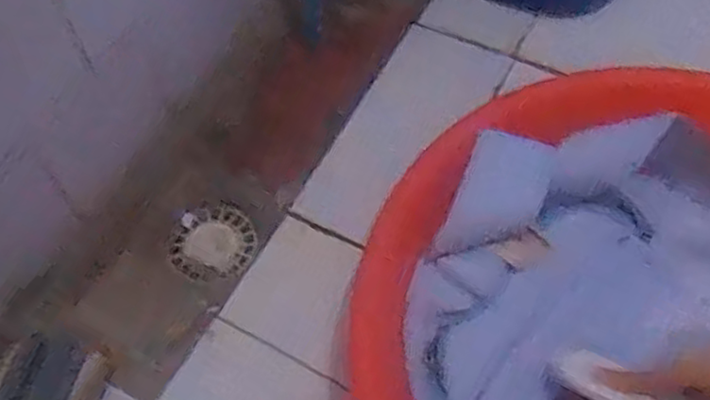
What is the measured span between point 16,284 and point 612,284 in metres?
0.533

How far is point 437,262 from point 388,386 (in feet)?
0.356

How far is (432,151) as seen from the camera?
21.22 inches

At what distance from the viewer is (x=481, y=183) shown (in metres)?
0.548

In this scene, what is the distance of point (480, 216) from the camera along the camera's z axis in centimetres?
54.7

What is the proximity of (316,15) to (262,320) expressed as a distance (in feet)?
1.229

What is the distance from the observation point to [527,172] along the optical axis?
559 millimetres

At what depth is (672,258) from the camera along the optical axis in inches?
23.41

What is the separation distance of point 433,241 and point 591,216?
5.81 inches

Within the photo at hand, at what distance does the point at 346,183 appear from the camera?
723mm

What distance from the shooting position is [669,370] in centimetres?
45.9

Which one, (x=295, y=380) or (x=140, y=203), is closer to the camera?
(x=295, y=380)

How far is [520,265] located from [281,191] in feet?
1.012

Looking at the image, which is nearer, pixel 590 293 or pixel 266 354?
pixel 590 293

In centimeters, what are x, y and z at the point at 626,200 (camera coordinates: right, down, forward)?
(23.5, 0.0, 59.4)

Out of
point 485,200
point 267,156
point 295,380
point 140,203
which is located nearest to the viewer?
point 485,200

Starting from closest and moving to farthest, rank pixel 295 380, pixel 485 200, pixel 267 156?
pixel 485 200, pixel 295 380, pixel 267 156

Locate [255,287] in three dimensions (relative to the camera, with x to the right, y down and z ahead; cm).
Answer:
(-9.8, 8.6, 67.1)

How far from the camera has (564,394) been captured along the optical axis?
512 millimetres

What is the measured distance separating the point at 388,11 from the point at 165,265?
1.391 feet

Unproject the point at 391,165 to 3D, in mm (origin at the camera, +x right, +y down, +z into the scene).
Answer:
(39, -37, 744)

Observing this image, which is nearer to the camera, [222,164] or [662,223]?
[662,223]

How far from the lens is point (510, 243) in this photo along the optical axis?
1.811 feet
